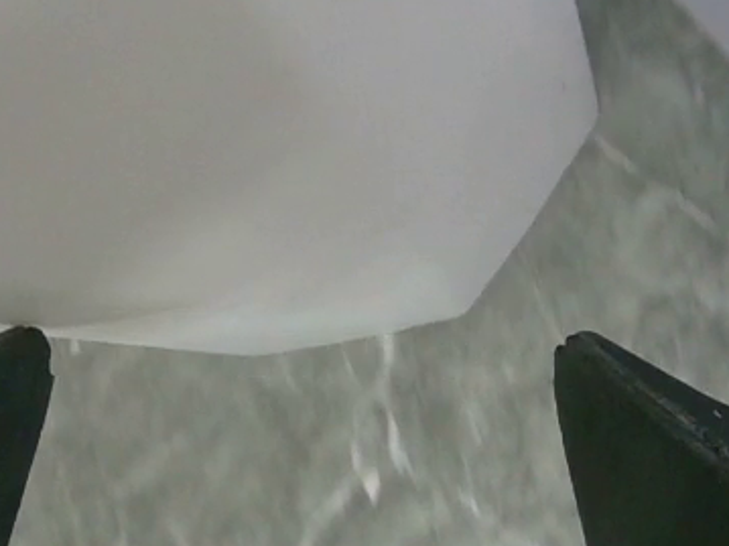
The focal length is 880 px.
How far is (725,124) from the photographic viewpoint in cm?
31.0

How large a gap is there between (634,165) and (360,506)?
0.16 meters

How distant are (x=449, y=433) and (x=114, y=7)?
9.89 inches

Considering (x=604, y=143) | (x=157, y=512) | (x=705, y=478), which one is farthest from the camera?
(x=157, y=512)

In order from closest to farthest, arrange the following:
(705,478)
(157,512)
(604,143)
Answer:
(705,478) → (604,143) → (157,512)

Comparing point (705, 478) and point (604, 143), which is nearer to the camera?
point (705, 478)

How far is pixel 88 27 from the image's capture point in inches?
4.00

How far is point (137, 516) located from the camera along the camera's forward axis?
1.160 feet

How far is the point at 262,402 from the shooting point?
0.34 m

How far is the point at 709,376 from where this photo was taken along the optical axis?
31.0 centimetres

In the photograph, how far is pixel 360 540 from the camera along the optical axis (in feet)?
1.10

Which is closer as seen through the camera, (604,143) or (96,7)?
(96,7)

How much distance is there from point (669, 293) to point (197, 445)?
187mm

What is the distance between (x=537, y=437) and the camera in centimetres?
32.1

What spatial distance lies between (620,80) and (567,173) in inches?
1.50

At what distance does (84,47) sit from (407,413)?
24.6cm

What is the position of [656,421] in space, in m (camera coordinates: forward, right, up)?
(0.104, 0.034, -0.017)

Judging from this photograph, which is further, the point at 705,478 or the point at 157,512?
the point at 157,512

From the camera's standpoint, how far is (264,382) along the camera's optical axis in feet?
1.13

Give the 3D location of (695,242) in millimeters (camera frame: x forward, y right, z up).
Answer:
(311, 115, 11)

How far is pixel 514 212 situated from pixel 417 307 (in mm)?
44

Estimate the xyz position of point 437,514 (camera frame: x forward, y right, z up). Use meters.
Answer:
(0.329, 0.026, -0.089)

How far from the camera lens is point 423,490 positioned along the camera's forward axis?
0.33 metres
